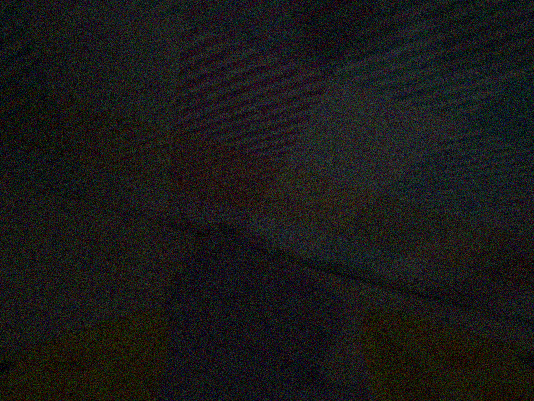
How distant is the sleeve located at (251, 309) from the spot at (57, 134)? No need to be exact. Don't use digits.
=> Twenty-five centimetres
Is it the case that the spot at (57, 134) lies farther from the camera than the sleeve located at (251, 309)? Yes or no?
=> No
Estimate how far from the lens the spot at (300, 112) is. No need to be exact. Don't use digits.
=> Twenty-one centimetres
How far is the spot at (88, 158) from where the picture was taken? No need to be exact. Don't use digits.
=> Twenty-nine centimetres
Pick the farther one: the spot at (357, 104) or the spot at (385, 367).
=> The spot at (357, 104)
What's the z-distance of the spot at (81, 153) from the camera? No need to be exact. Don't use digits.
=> Twenty-nine centimetres
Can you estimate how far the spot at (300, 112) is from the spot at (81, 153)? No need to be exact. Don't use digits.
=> Twenty centimetres
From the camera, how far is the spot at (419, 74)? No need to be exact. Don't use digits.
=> Eighteen centimetres
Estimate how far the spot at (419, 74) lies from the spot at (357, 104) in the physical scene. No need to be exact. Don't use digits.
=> Four centimetres
